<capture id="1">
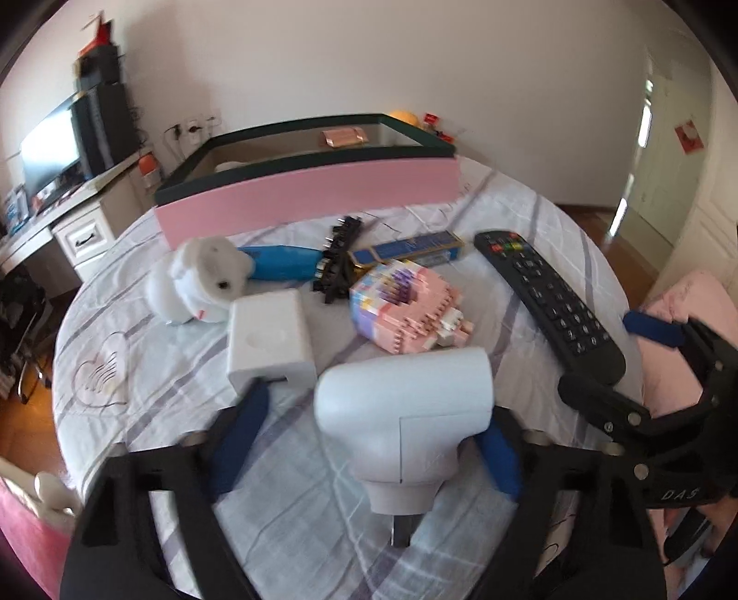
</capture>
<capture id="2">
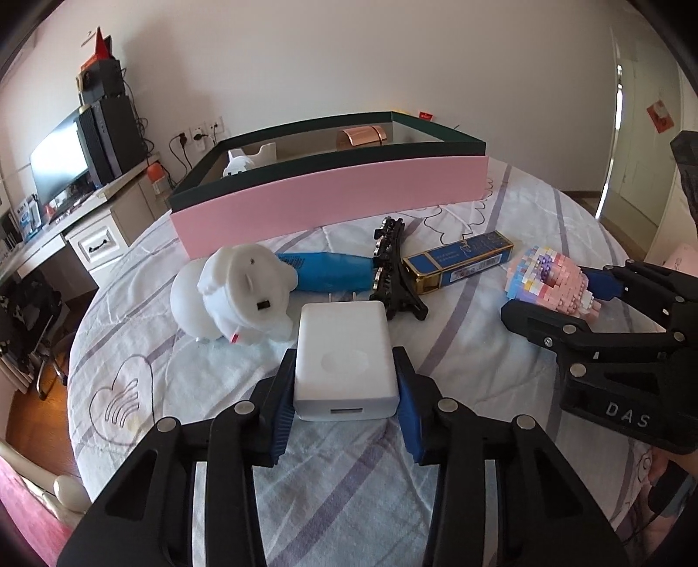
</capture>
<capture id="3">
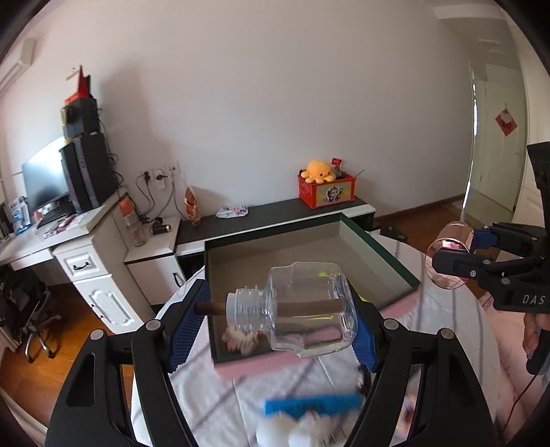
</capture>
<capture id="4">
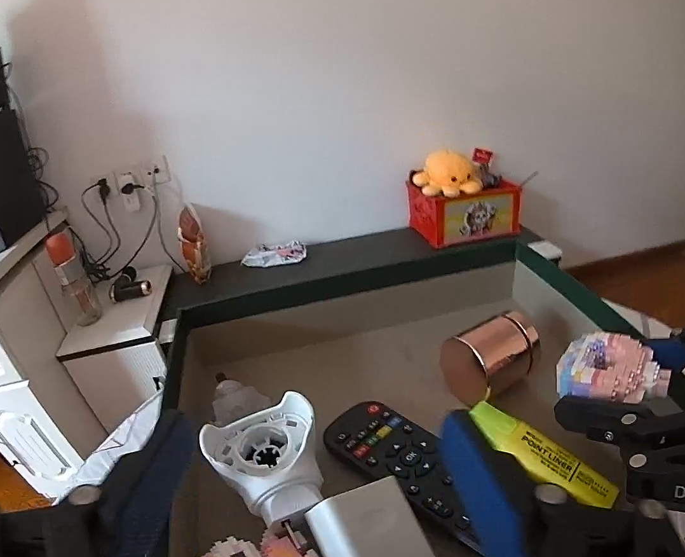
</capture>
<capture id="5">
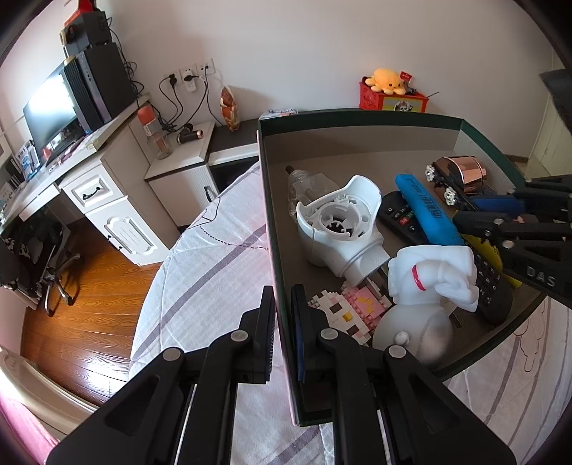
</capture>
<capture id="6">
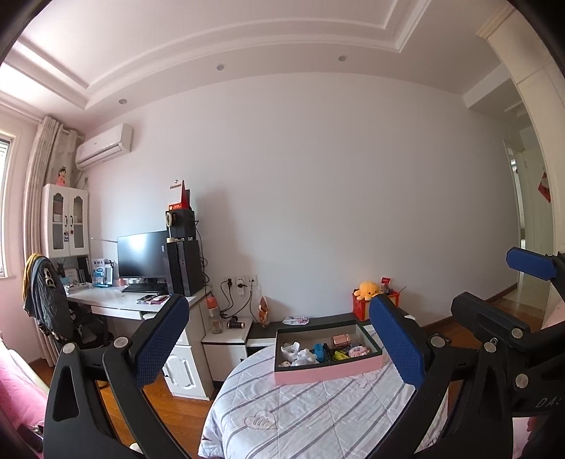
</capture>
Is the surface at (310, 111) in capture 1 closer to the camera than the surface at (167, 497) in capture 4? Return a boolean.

False

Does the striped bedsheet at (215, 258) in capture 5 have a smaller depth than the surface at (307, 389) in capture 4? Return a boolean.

True

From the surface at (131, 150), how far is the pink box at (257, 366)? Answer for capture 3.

1.291 m

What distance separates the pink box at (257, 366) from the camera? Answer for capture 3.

0.195 m

